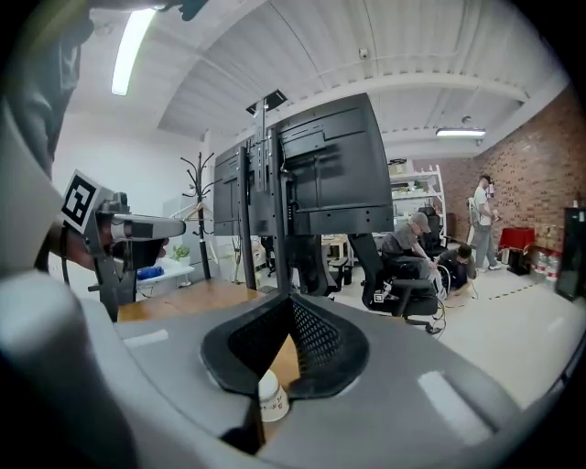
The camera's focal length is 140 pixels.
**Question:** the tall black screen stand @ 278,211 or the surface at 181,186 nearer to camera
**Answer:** the tall black screen stand @ 278,211

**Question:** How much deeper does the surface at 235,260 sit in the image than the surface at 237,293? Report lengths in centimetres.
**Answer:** 151.8 cm

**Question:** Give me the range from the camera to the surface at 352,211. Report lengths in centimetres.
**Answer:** 49.9 cm

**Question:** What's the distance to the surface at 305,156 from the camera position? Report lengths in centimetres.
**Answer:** 53.6 cm

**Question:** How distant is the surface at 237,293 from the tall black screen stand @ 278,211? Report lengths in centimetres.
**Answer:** 43.9 cm

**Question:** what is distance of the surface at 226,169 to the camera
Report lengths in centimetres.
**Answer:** 77.4 cm

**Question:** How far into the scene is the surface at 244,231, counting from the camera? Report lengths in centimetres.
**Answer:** 65.0 cm

